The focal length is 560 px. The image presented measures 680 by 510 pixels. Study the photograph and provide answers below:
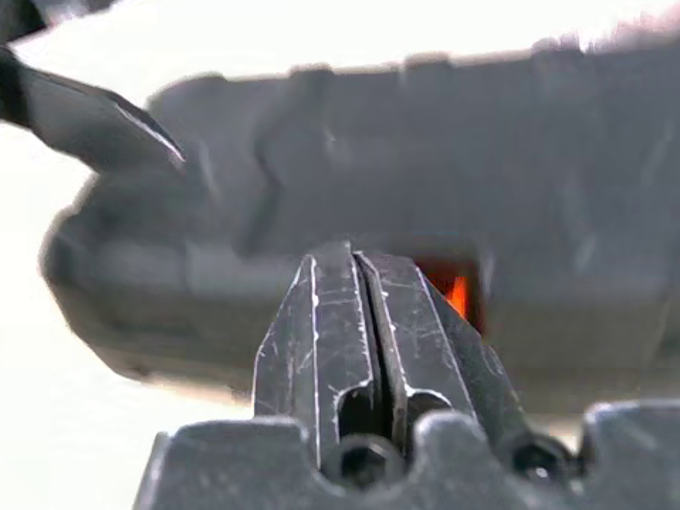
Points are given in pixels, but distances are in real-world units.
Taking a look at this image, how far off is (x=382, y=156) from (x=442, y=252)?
1.90 inches

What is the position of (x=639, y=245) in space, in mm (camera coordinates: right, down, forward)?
(80, -3, 151)

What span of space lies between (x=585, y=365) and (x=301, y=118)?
0.12m

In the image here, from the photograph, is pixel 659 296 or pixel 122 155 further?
pixel 122 155

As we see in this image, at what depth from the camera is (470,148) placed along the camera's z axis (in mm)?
187

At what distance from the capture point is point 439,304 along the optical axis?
0.253 feet

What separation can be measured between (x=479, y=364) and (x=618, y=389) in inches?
4.35

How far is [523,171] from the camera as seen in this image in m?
0.18

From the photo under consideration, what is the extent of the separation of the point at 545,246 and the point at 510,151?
45 millimetres

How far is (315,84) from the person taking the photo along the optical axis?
21.5cm

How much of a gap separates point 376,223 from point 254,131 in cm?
6.2

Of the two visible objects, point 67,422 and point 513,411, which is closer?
point 513,411

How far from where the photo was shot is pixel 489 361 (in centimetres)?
7.0

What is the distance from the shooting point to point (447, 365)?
66 millimetres

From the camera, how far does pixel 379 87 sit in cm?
21.3

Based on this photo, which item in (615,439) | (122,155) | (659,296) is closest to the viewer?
(615,439)

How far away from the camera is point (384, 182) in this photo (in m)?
0.18

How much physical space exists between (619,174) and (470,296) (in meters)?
0.07

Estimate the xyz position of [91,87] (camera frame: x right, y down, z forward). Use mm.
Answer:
(-78, -53, 171)

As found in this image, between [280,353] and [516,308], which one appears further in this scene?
[516,308]

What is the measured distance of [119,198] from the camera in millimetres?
193

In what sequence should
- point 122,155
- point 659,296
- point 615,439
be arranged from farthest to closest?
point 122,155, point 659,296, point 615,439

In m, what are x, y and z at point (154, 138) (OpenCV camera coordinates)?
(-0.058, -0.037, 0.173)
